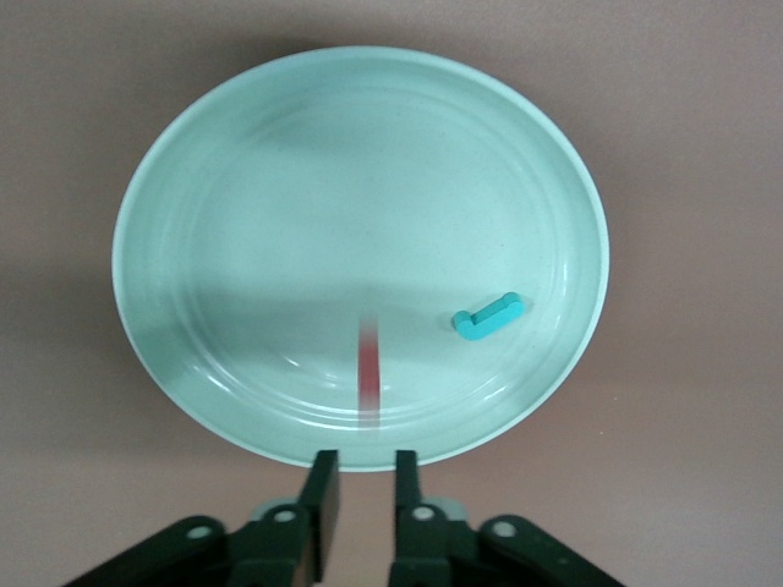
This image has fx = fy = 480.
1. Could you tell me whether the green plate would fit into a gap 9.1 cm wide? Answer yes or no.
no
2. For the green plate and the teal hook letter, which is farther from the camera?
The teal hook letter is the farther one.
